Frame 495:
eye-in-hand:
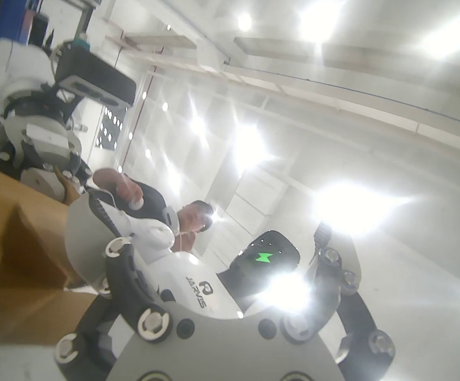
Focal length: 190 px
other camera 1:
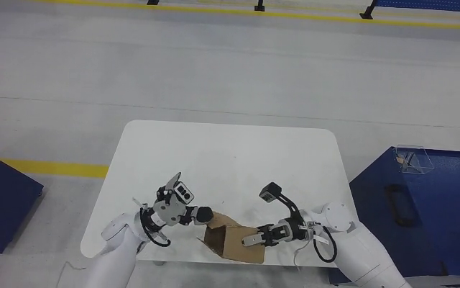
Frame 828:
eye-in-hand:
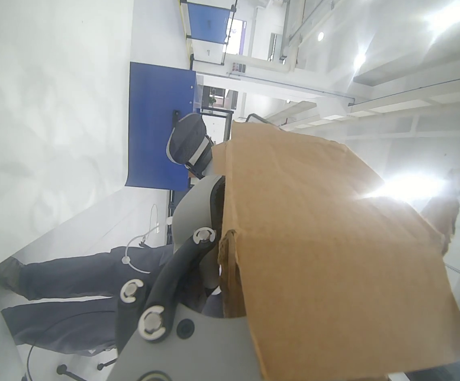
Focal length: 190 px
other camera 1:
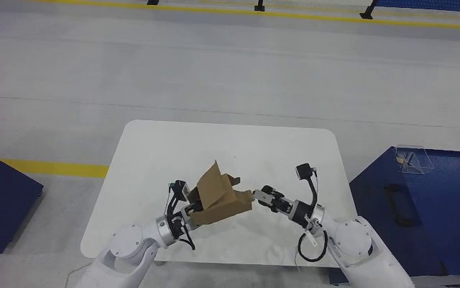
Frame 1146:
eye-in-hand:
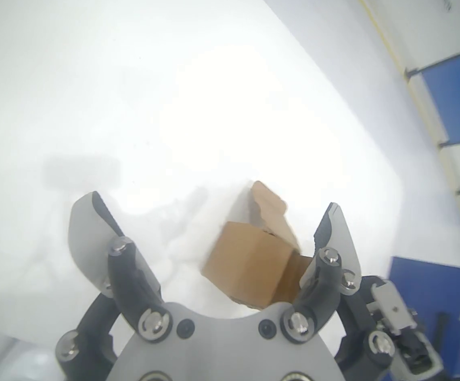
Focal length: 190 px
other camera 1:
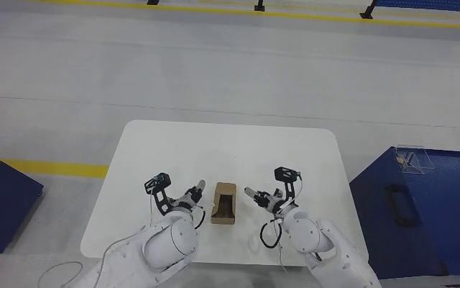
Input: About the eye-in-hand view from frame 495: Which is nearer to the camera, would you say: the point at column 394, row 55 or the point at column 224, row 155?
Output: the point at column 394, row 55
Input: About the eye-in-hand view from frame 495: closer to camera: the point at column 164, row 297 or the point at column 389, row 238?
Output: the point at column 164, row 297
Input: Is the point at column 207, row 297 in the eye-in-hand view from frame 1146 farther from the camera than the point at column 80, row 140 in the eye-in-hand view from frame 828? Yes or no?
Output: no
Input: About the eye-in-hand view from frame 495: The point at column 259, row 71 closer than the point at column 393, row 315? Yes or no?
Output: no
